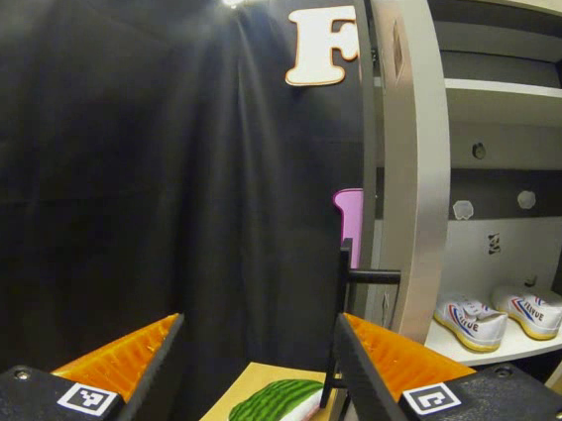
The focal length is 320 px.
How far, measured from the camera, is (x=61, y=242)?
0.402 m

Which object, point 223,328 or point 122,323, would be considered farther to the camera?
point 223,328

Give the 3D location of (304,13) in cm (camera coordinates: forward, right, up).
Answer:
(76.2, 8.1, 65.4)

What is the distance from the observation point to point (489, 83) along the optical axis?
313mm

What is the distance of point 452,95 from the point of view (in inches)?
14.24

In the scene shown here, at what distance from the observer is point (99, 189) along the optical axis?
1.536ft

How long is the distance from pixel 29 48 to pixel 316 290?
0.931 m

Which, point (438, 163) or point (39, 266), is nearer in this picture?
point (438, 163)

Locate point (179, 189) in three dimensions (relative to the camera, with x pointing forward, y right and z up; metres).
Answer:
(0.680, -0.226, 0.050)

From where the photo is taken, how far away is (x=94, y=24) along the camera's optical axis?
391 mm

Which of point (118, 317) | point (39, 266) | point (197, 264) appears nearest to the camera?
point (39, 266)

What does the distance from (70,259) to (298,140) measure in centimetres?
66.5

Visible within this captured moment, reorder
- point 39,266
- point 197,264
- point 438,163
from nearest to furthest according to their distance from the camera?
point 438,163 → point 39,266 → point 197,264

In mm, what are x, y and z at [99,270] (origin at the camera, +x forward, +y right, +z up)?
(475, -309, -126)

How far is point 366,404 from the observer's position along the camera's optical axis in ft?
0.284

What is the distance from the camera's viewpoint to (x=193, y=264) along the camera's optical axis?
0.765 m

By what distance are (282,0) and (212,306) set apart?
106.8 cm

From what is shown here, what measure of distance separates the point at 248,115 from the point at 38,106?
63.2cm

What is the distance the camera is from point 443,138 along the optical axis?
0.421ft

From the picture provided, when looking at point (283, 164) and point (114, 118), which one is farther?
point (283, 164)

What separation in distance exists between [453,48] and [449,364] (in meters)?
0.678

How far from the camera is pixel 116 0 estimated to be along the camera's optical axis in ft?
1.369

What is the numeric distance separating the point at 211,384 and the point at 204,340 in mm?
199
